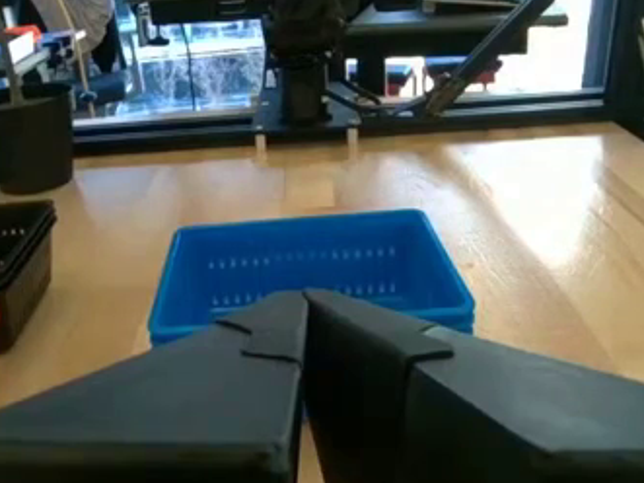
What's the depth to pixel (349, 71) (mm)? 1155
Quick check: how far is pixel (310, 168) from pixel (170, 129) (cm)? 22.5
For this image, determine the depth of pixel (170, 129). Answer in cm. 80.9
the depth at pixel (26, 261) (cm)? 39.7
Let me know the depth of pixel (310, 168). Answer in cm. 70.1
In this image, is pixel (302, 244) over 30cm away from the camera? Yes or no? Yes
